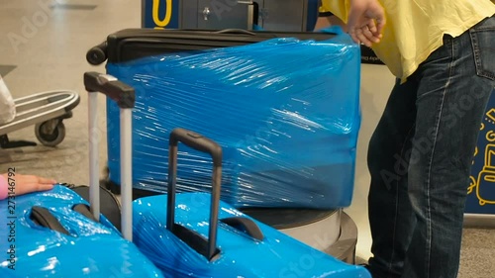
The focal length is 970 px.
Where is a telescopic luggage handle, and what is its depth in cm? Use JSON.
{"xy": [126, 141], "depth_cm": 196.7}
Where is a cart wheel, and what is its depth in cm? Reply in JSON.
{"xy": [50, 133], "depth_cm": 446.7}
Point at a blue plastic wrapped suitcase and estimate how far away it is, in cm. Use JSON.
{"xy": [244, 113], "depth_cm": 276.7}
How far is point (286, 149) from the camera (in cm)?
281.9
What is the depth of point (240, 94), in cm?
275.7
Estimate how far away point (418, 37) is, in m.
2.629
